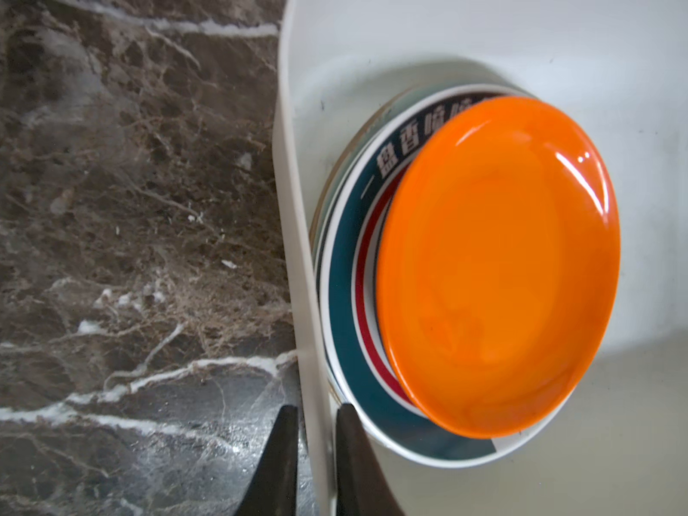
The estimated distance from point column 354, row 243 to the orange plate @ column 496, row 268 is 8.1 cm.
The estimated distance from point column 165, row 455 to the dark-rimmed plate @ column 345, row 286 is 12.6 cm.
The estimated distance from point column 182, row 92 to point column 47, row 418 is 15.8 cm.
